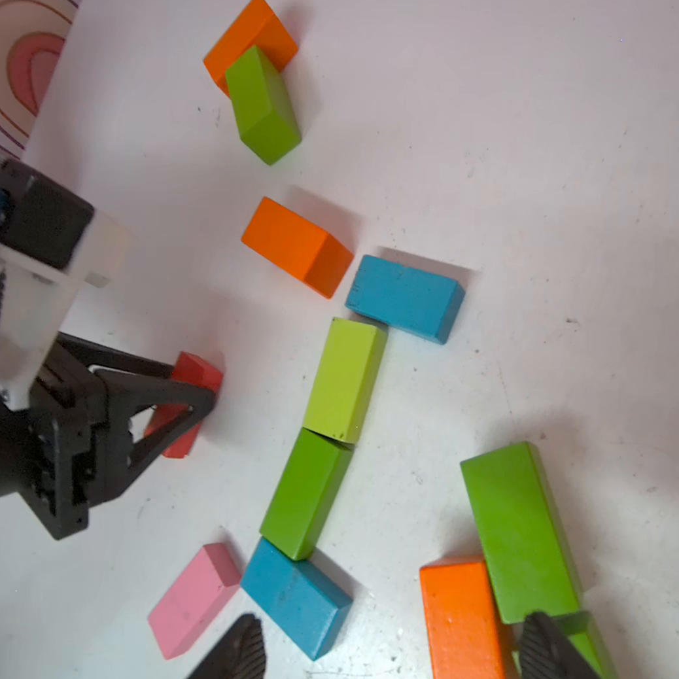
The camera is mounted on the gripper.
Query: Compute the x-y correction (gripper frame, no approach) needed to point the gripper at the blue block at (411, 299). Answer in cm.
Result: 0.6 cm to the right and 2.4 cm up
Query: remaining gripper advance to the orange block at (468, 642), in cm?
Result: about 5.0 cm
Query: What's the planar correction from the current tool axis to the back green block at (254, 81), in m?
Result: 0.096 m to the left and 0.127 m up
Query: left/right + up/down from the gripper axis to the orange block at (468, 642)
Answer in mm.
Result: 27 mm to the right and 73 mm down
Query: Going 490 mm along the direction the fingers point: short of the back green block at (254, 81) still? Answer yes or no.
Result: no
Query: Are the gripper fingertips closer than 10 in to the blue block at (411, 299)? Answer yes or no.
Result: yes
